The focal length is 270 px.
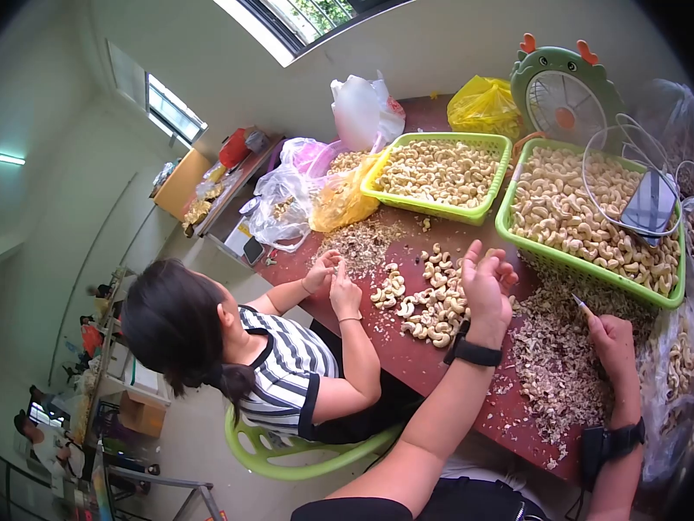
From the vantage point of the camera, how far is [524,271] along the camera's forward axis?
389 millimetres

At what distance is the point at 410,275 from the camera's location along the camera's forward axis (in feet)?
1.689

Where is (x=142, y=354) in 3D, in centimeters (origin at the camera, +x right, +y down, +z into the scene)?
(-29.6, 13.4, 28.5)

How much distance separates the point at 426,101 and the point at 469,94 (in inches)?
13.47

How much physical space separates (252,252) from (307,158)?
41.3 cm

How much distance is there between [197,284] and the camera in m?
0.359

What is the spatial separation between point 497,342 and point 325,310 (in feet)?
1.327

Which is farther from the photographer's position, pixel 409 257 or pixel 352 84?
pixel 352 84

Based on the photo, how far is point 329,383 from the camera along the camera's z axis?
430 millimetres

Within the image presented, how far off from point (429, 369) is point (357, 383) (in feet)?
0.412

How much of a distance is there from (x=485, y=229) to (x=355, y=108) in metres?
0.602

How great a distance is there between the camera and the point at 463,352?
0.298 metres

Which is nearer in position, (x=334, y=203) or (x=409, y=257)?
(x=409, y=257)

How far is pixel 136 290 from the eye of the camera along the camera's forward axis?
11.50 inches

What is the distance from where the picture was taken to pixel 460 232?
0.510 metres

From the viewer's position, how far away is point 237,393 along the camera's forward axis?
14.06 inches

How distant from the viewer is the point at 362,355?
44.2 cm

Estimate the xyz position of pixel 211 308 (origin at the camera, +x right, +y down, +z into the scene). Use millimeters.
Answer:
(-194, 68, 343)

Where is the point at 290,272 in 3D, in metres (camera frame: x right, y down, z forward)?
(-0.162, 0.033, 0.754)

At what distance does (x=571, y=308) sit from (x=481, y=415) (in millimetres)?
209
